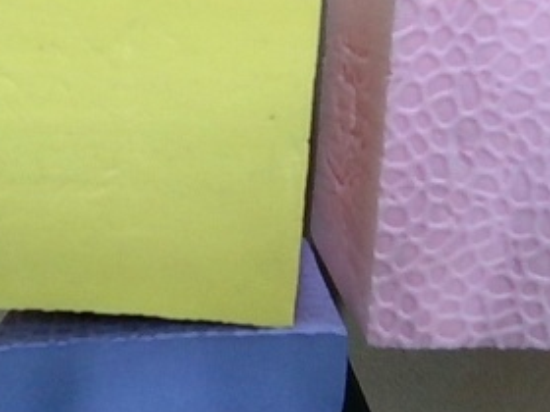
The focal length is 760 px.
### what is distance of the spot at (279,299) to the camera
about 122 millimeters

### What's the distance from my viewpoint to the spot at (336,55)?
about 159 millimeters

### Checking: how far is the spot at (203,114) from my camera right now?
about 113 millimeters

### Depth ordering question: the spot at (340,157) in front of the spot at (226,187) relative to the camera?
no

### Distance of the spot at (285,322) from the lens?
about 124 millimeters

